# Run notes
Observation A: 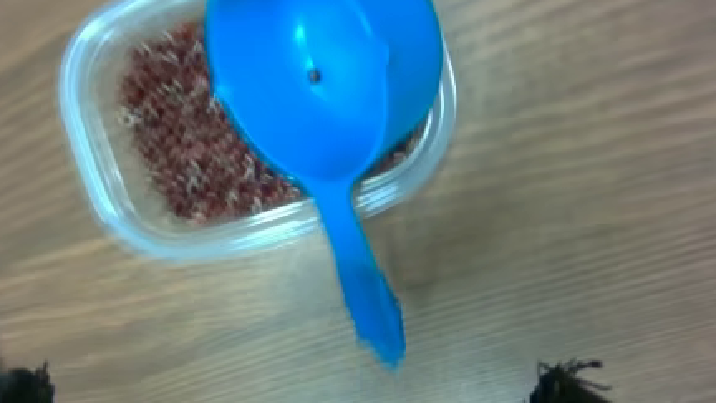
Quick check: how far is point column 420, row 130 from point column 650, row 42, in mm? Around 134 mm.
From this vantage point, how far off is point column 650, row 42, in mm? Maybe 271 mm.
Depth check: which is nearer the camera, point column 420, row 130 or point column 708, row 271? Point column 420, row 130, I think.
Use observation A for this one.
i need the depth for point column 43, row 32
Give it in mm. Its depth is about 291 mm.
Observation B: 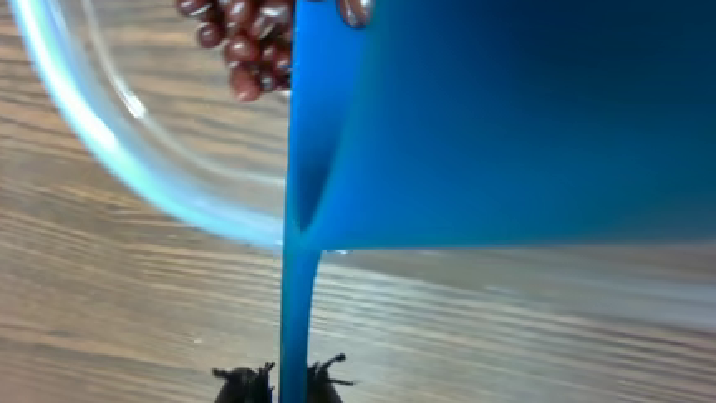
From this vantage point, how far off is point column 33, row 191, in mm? That's 223 mm.
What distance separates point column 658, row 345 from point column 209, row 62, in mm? Around 163 mm.
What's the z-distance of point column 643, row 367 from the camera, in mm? It's about 179 mm away.
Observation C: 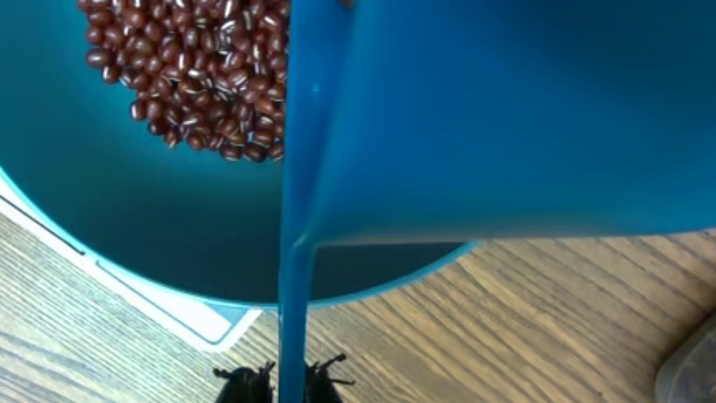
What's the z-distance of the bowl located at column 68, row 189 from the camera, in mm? I'd estimate 145 mm.
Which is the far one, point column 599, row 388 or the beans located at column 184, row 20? The farther one is point column 599, row 388.
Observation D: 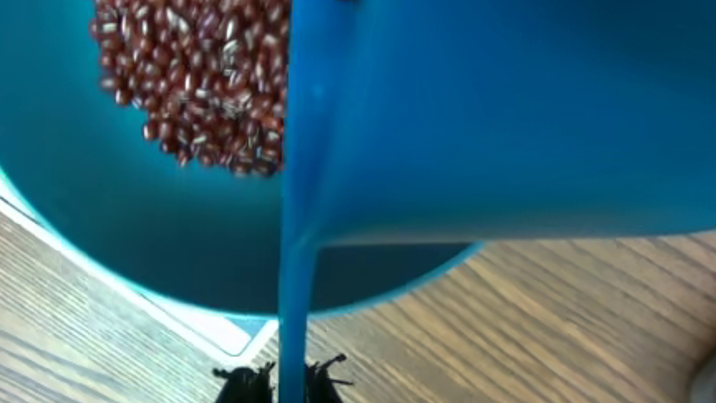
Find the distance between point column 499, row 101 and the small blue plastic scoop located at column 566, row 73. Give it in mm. It comes to 20 mm.
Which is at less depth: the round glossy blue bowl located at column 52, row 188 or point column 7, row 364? That's the round glossy blue bowl located at column 52, row 188.
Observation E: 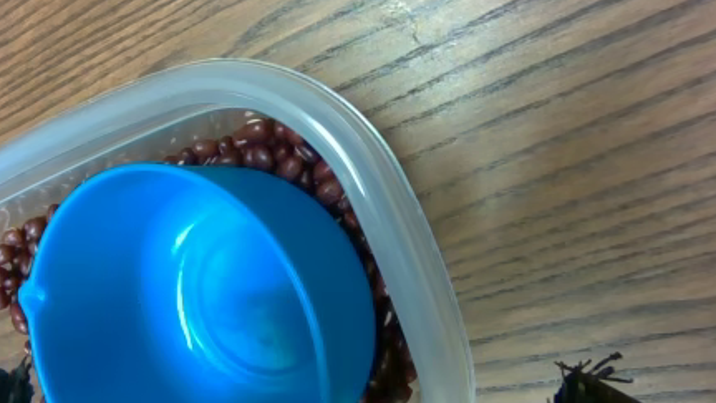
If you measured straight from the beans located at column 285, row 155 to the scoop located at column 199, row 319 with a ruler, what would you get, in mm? I'd say 65 mm.
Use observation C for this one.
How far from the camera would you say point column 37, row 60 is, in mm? Somewhere near 152 mm.
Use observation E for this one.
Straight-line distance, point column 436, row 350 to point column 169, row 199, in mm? Looks like 86 mm.
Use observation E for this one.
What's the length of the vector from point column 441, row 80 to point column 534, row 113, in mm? The distance is about 29 mm.
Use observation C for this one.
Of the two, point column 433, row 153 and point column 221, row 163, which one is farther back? Looks like point column 221, row 163.
